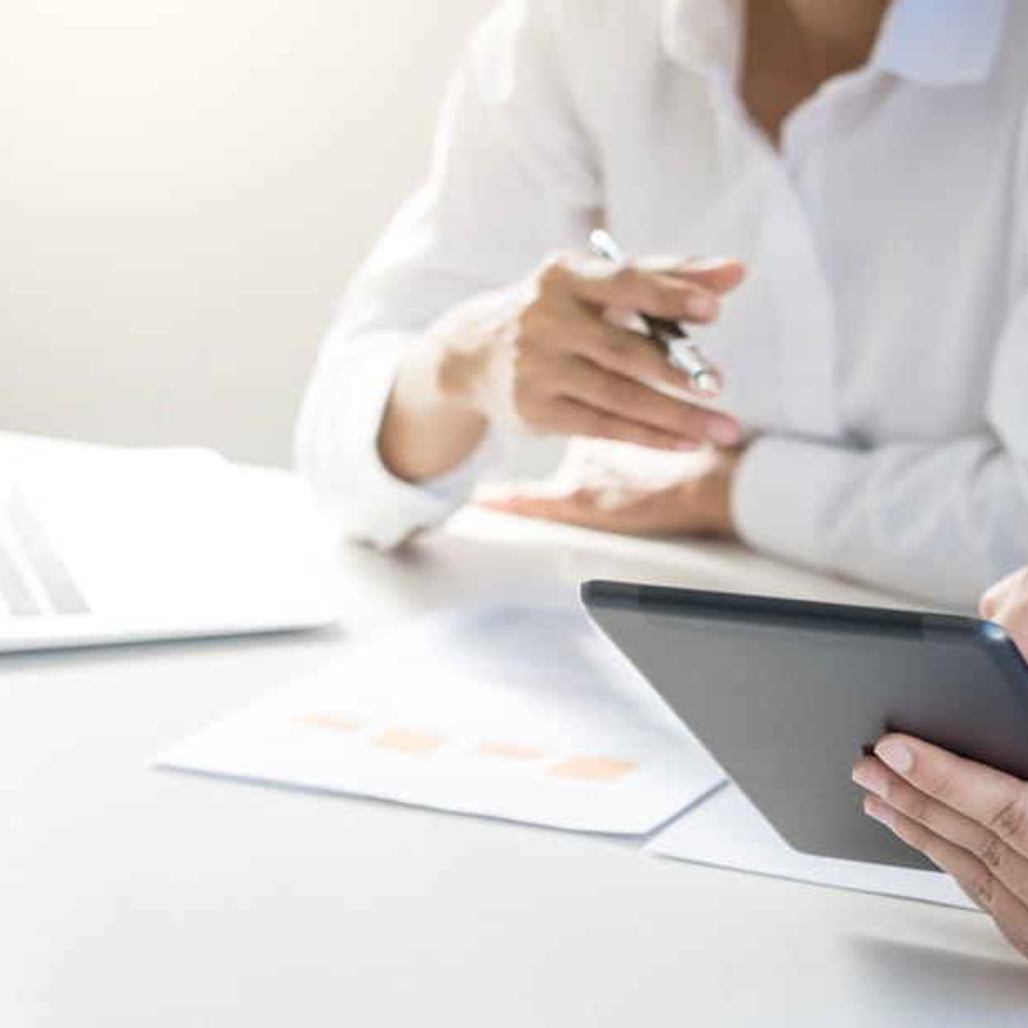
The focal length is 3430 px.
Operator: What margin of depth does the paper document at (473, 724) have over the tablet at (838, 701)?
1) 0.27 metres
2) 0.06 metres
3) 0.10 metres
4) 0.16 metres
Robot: 1
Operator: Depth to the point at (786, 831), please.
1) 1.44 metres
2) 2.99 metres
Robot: 1
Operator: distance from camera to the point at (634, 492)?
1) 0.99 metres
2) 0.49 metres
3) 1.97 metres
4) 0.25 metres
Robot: 3
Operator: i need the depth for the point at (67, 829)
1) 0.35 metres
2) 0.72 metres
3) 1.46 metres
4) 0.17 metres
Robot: 3
